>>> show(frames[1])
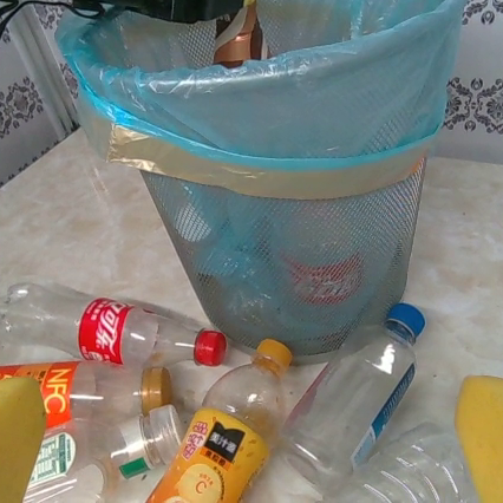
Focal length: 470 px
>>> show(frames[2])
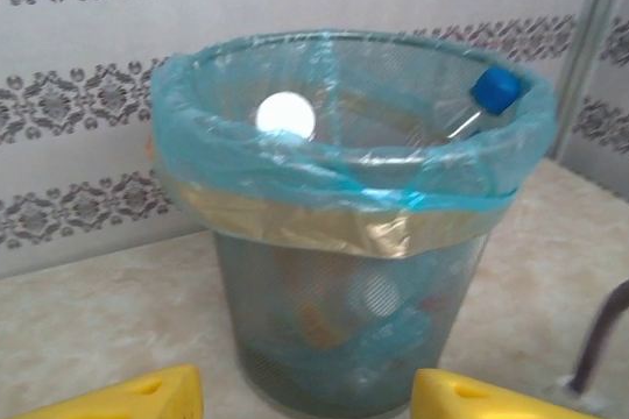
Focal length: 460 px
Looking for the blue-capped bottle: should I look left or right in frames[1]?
Right.
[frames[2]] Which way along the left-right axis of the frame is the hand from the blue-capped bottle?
Left.
